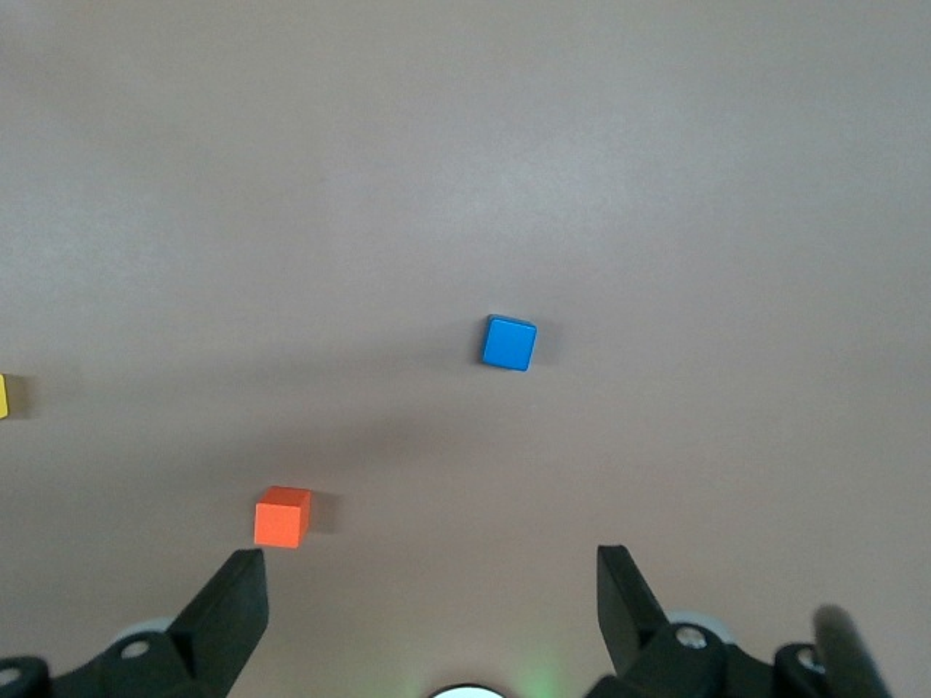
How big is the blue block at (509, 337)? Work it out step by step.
True size ≈ 5.4 cm
Endpoints: (503, 369), (513, 319)
Apparent size = sqrt((513 - 503)^2 + (369 - 319)^2) = 51 px
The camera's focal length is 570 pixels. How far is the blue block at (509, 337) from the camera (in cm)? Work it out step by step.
Distance from the camera = focal length * true size / apparent size = 570 * 5.4 / 51 = 60.4 cm
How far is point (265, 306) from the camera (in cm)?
63.5
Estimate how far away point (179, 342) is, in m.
0.640
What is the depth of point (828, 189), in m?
0.625
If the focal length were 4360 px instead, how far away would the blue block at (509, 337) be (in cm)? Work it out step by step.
Distance from the camera = focal length * true size / apparent size = 4360 * 5.4 / 51 = 461.6 cm
